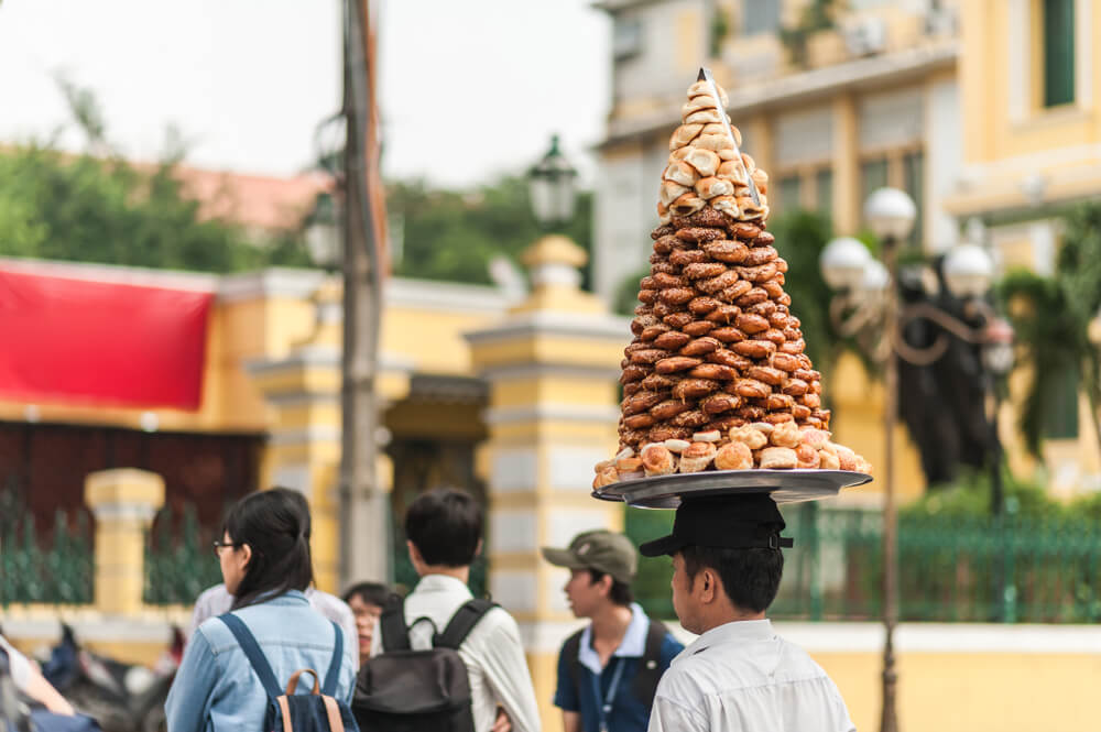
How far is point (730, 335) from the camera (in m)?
4.570
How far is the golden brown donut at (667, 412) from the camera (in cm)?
455.5
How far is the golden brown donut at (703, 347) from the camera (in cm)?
455.5
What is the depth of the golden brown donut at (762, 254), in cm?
468.4
